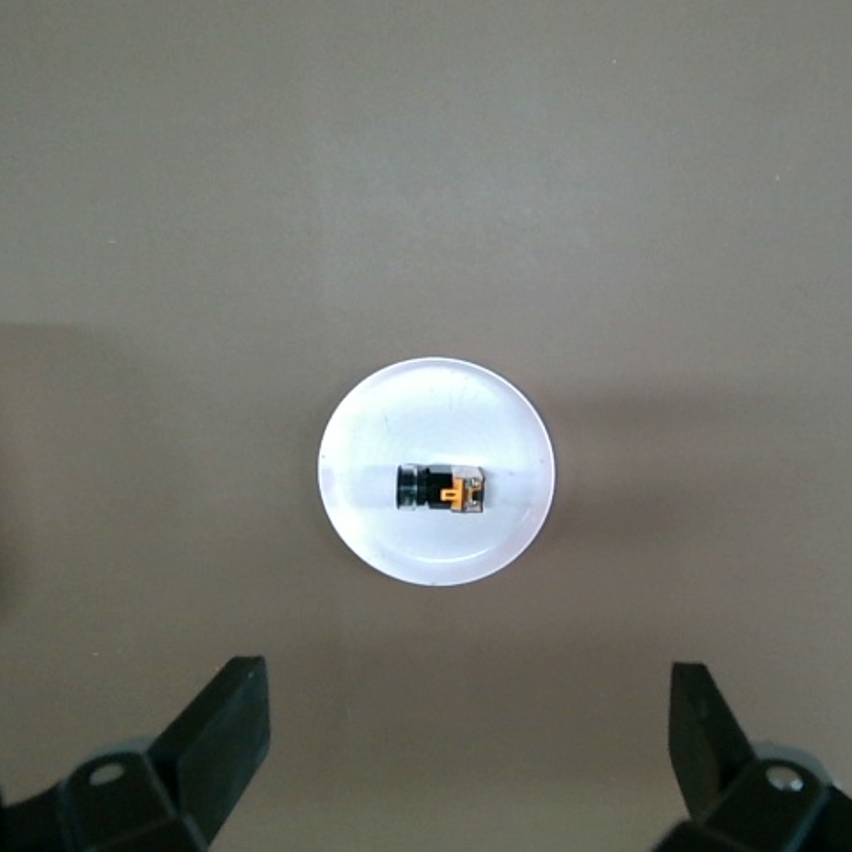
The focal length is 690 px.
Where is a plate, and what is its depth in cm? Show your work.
Pixel: (423, 409)
Edge pixels: (354, 389), (518, 553)
Size in the image = √((518 - 354)² + (553 - 389)²) = 232 px
Physical size ≈ 18.4 cm
Distance = focal length · physical size / size in the image = 690 · 18.4 / 232 = 54.7 cm
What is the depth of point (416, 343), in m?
0.538
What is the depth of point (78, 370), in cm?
53.7
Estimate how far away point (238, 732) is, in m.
0.134
